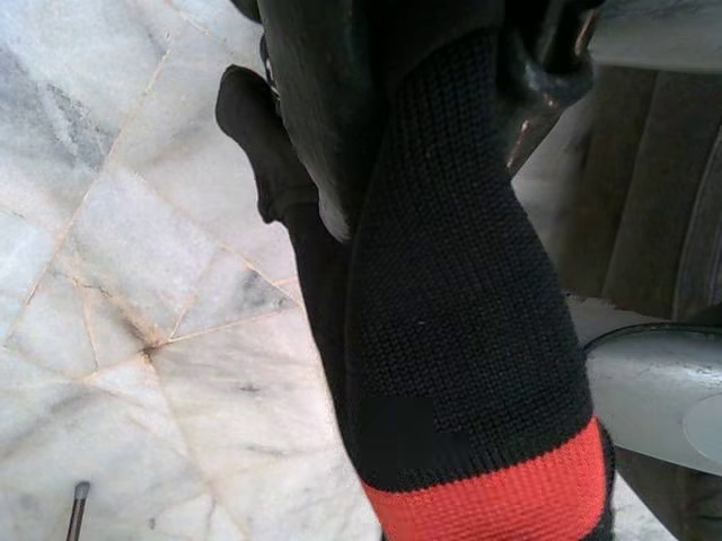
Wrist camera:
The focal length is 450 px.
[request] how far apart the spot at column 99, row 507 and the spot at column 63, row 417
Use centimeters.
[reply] 24.1
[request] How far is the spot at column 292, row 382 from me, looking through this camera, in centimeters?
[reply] 94.3
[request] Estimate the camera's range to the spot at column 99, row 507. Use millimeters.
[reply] 949
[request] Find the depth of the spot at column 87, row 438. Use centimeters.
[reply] 88.0
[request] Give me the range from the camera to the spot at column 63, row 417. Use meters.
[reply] 0.852
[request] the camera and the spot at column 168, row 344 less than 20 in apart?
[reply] no
